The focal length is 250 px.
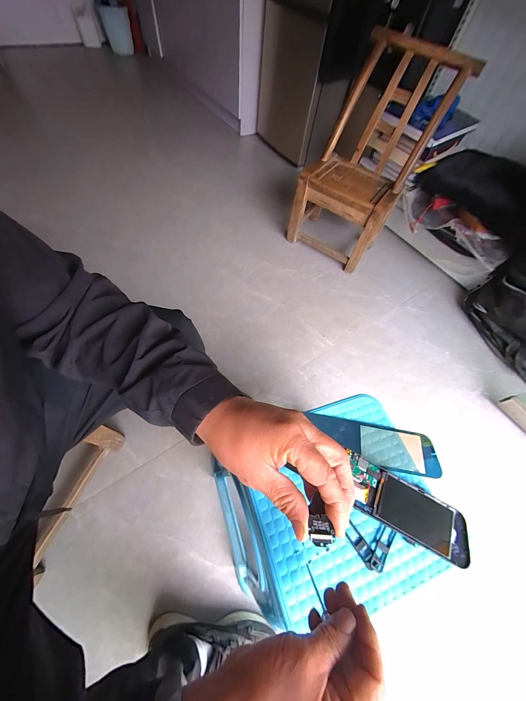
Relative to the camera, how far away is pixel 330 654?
0.21 meters

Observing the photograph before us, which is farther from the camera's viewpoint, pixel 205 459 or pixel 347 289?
pixel 347 289

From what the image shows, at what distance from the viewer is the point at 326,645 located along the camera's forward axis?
0.703ft

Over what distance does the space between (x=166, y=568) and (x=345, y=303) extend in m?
1.13

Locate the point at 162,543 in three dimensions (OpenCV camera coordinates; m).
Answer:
(-0.274, 0.526, 0.689)

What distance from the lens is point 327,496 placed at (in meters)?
0.20

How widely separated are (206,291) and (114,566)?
3.114 ft

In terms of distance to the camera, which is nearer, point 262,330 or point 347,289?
point 262,330

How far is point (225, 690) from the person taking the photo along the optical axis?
0.19 m

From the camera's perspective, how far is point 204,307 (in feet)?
3.48

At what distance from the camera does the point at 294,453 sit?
20.2 centimetres

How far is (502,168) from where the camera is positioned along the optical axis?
3.167 ft

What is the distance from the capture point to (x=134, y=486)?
2.432ft

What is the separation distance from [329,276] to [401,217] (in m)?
0.50

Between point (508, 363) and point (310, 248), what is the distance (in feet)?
3.22

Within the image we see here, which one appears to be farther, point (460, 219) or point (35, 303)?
point (460, 219)

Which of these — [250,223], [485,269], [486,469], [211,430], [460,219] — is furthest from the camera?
[250,223]

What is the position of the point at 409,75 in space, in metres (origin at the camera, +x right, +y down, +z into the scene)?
(0.478, -0.897, 0.825)

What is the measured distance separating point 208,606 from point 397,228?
166.7 centimetres

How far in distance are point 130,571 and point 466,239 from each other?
1607 millimetres

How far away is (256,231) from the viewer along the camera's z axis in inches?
54.12

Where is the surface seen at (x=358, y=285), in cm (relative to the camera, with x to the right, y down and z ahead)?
(45.7, -30.8, 120.6)

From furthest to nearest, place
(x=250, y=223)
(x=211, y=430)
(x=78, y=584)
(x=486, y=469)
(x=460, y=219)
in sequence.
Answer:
(x=250, y=223)
(x=460, y=219)
(x=486, y=469)
(x=78, y=584)
(x=211, y=430)
